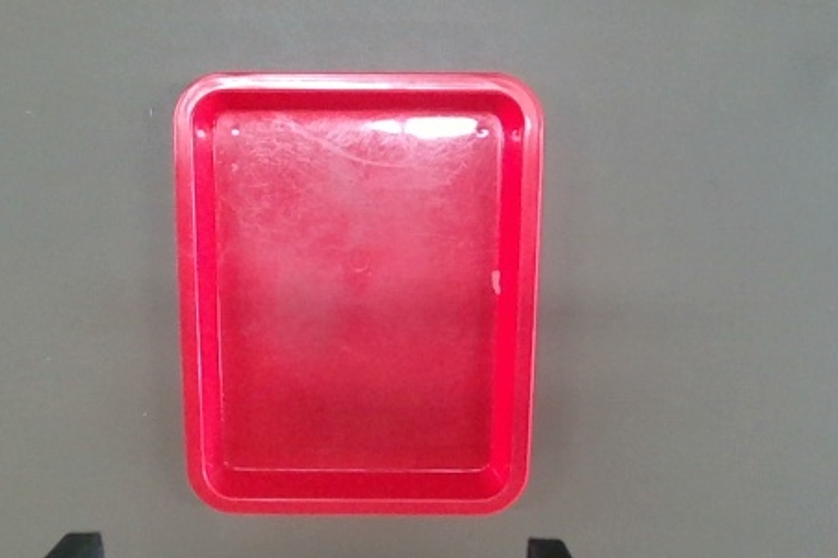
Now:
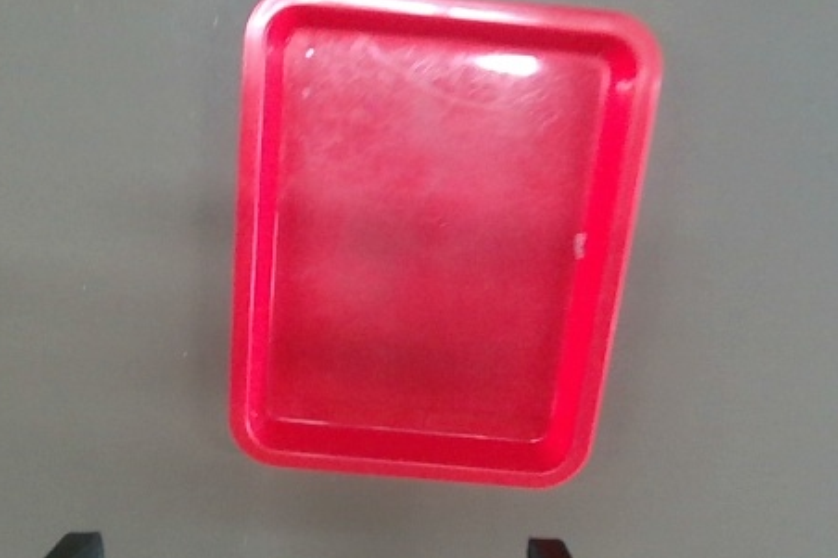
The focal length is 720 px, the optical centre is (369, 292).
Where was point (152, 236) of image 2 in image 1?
[107, 307]
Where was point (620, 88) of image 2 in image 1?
[512, 138]
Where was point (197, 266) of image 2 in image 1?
[149, 331]
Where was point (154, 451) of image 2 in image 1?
[123, 510]
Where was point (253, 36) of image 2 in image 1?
[181, 121]
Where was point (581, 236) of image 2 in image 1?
[496, 274]
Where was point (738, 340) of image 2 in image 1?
[657, 358]
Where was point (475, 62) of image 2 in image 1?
[382, 127]
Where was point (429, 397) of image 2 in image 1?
[374, 437]
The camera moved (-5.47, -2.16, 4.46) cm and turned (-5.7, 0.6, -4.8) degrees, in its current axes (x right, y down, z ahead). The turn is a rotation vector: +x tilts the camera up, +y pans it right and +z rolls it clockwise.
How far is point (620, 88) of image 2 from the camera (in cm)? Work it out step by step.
In image 1: (512, 138)
Lens distortion: small
Corrected for the turn = (512, 138) rotated by (5.7, -0.6, 4.8) degrees = (524, 74)
Shift in x = 524 - 620 = -96 px
Pixels from centre = 524 - 369 = 155 px
Depth = (focal length × move right - pixels from centre × move ahead) / shift = (720 × (-5.47) - 155 × 4.46) / (-96) = (-3938.4 - 691.3) / (-96) = -4629.7 / (-96) = 48.2 cm
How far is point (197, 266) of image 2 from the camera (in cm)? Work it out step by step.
In image 1: (149, 331)
Lens distortion: small
Corrected for the turn = (149, 331) rotated by (5.7, -0.6, 4.8) degrees = (141, 240)
Shift in x = 141 - 197 = -56 px
Pixels from centre = 141 - 369 = -228 px
Depth = (focal length × move right - pixels from centre × move ahead) / shift = (720 × (-5.47) - (-228) × 4.46) / (-56) = (-3938.4 - (-1016.88)) / (-56) = -2921.52 / (-56) = 52.2 cm
